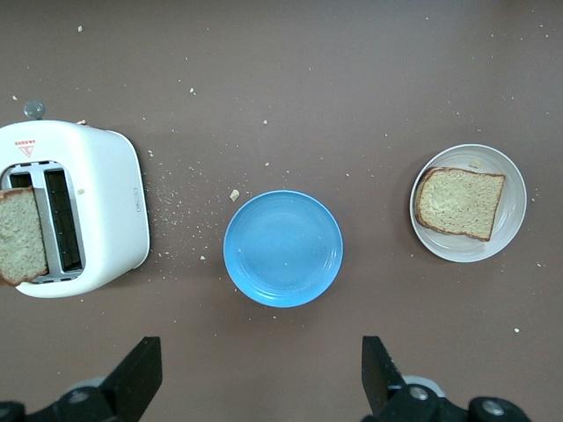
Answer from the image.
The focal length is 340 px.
Query: How much reach is still needed along the approach axis to get level with the blue plate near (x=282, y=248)?
Result: 16.5in
Query: How far are the pincers' tips from the white toaster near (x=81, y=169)?
Result: 14.2in
